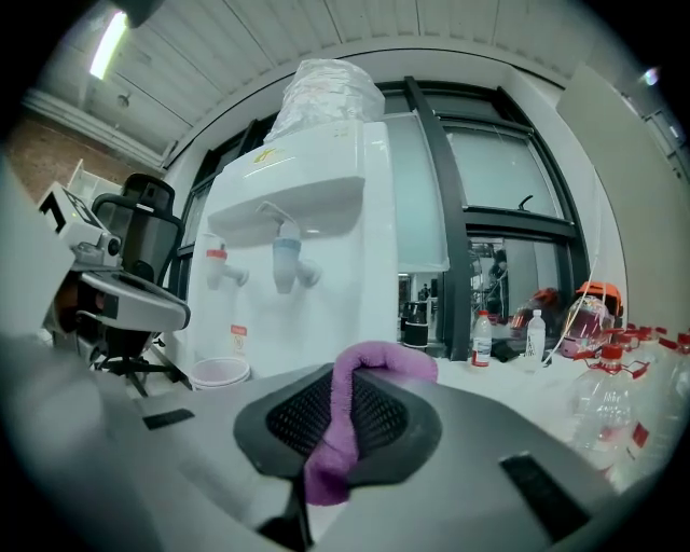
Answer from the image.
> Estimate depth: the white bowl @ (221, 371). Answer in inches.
Around 6.5in.
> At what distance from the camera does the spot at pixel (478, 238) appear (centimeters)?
Roughly 70.0cm.
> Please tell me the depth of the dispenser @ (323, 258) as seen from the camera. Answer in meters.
0.170m from the camera.
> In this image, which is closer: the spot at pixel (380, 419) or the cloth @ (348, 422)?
The spot at pixel (380, 419), it seems.
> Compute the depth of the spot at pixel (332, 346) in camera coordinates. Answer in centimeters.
Approximately 15.4cm.
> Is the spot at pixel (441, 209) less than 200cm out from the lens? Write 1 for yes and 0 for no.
1
